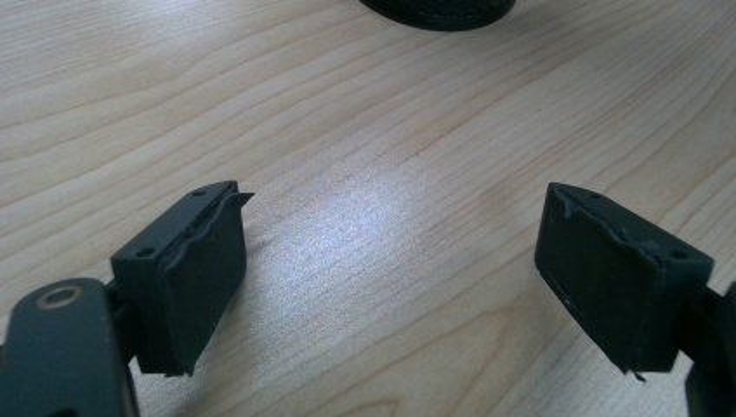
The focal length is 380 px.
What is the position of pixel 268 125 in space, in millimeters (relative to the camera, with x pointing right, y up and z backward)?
(-33, 28, -125)

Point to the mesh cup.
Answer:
(440, 9)

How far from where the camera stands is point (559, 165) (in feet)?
0.43

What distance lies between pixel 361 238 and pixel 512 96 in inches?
3.30

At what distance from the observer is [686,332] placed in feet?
0.21

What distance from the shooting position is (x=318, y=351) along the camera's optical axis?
9.6 centimetres

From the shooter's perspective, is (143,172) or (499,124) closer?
(143,172)

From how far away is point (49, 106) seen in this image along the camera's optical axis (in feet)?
0.39

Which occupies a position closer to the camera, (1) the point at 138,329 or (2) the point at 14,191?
(1) the point at 138,329

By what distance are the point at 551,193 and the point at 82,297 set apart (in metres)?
0.10

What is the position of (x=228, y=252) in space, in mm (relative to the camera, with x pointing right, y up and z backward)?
(-32, -10, -85)

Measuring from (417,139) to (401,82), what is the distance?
0.086ft

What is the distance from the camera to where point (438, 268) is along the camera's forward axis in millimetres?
110

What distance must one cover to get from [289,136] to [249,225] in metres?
0.03

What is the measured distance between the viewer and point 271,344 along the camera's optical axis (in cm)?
9.6

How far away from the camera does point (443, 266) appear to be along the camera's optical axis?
0.11 m

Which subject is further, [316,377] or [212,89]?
[212,89]

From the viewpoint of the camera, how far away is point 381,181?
0.12 metres
